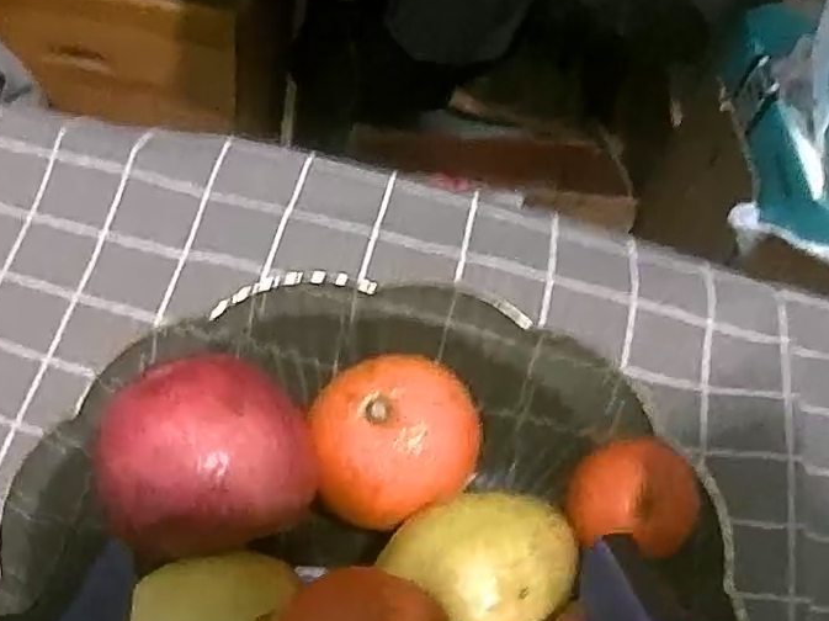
Query: Suppose the right side of the image were blacked out. Would the red apple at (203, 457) be hidden?
Result: no
Query: If the red apple were pushed a little toward the right edge of the frame, would it get farther from the centre?
Result: no
